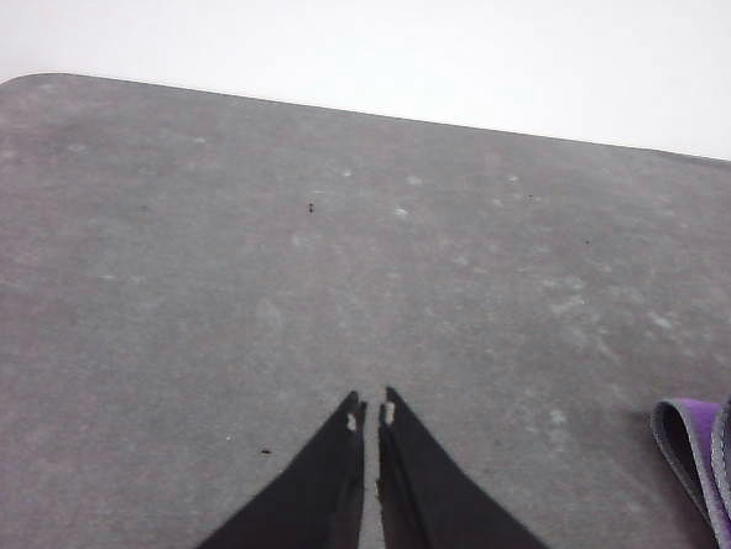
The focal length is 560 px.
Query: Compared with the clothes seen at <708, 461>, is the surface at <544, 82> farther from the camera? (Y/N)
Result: Y
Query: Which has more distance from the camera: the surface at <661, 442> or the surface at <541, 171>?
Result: surface at <541, 171>
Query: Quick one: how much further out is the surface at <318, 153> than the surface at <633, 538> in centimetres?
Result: 32.9
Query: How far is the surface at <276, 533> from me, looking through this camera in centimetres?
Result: 7.4
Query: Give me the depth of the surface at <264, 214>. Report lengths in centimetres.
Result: 44.6
